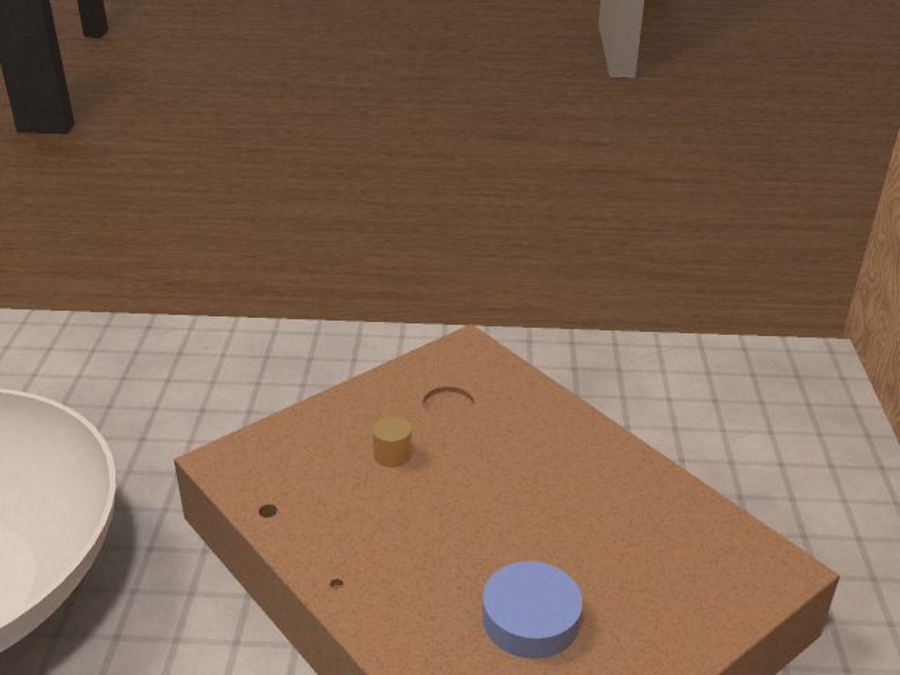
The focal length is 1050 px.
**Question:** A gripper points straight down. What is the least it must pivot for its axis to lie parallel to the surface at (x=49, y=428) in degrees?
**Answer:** 26

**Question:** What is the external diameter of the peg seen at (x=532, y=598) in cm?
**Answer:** 3.5

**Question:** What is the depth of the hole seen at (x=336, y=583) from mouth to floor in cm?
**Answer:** 0.3

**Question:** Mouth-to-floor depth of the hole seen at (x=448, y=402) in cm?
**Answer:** 0.3

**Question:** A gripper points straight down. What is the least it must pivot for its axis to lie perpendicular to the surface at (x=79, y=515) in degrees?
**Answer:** 44

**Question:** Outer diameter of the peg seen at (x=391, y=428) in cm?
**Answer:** 1.6

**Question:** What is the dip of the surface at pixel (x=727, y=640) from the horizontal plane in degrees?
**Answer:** 0

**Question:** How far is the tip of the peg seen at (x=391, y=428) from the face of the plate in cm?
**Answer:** 1.4

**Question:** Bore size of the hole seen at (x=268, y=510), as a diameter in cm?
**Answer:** 0.8

